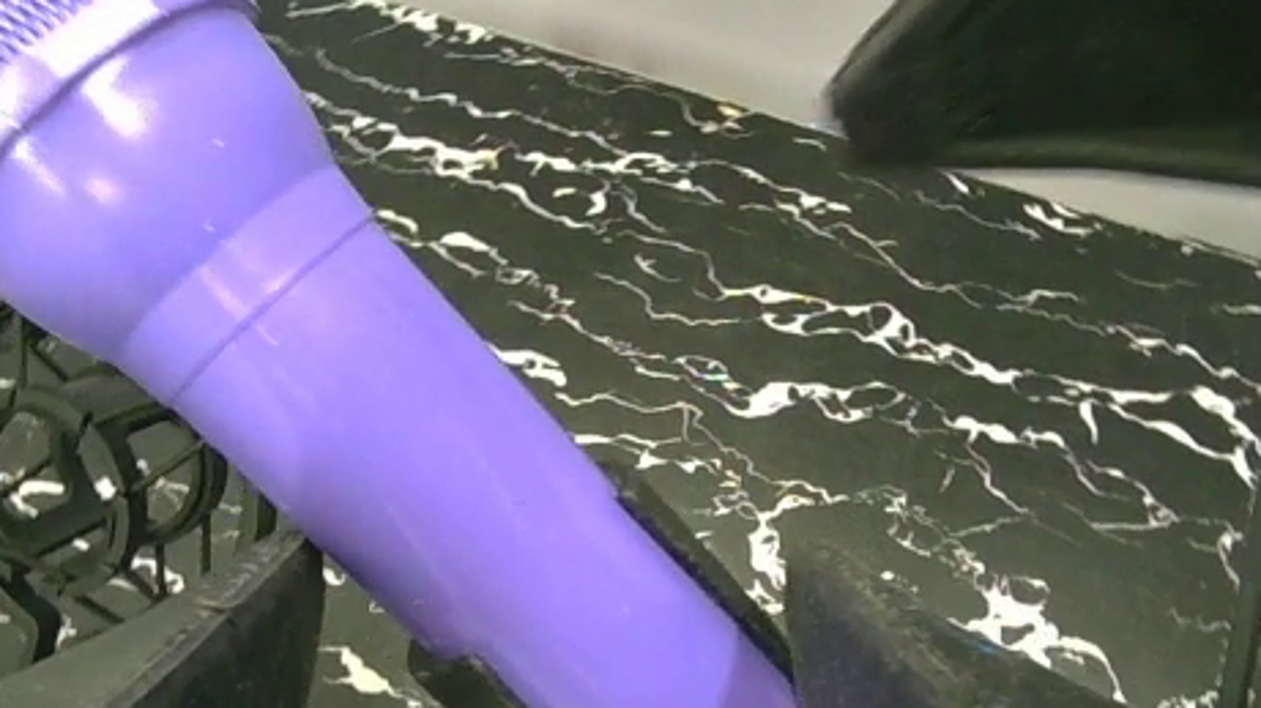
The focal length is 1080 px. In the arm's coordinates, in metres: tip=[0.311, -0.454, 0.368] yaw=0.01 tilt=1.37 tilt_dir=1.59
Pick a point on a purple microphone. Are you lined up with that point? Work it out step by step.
Purple microphone: pixel (67, 99)
Going straight down, the gripper lands at: (551, 560)
Offset right in the picture ~ -0.049 m
Offset up in the picture ~ 0.028 m
Picture right, in the arm's axes = (cos(yaw), sin(yaw)) = (cos(0.01), sin(0.01)) = (1.000, 0.010)
Picture up, in the arm's axes = (-sin(yaw), cos(yaw)) = (-0.010, 1.000)
Move = offset right * picture right + offset up * picture up = -0.049 * (1.000, 0.010) + 0.028 * (-0.010, 1.000) = (-0.049, 0.028) m
Goal = tip + move = (0.311, -0.454) + (-0.049, 0.028) = (0.262, -0.426) m
Length of the move = sqrt((-0.049)**2 + 0.028**2) = 0.056 m
Lined up (within 0.02 m)? 0.056 >= 0.02, so no
